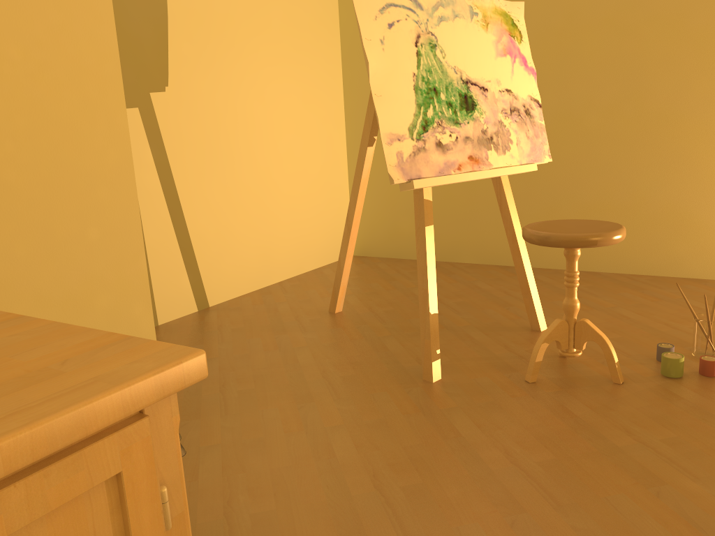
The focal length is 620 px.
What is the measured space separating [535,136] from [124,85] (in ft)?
6.29

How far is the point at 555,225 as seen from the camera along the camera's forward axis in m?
2.29

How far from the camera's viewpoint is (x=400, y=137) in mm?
2164

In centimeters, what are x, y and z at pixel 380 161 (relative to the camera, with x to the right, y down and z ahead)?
(16, -76, 444)

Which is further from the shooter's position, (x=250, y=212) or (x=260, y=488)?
(x=250, y=212)

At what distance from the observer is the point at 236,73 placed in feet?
11.6

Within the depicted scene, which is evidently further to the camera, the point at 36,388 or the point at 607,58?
the point at 607,58

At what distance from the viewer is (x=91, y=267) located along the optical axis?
1.27 m

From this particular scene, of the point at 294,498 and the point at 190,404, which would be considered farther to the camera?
the point at 190,404

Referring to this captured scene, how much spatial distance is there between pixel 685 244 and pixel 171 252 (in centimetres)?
284

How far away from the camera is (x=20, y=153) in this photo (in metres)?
1.13

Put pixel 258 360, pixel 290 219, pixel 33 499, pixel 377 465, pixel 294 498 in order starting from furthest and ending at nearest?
pixel 290 219 → pixel 258 360 → pixel 377 465 → pixel 294 498 → pixel 33 499

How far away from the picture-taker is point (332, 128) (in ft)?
14.4

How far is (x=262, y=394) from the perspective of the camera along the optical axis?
2258 millimetres

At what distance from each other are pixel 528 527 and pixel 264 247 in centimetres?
271

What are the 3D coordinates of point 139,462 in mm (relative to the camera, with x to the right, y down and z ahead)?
(-193, 172, 549)

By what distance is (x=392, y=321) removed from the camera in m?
3.04

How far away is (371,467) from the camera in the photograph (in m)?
1.73

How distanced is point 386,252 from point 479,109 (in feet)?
7.11

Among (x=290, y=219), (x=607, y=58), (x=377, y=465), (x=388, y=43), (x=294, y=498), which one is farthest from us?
(x=290, y=219)

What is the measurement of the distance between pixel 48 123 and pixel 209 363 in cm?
159

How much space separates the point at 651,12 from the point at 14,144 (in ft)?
11.0

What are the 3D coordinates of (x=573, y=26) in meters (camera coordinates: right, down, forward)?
(1.25, -1.39, 3.58)
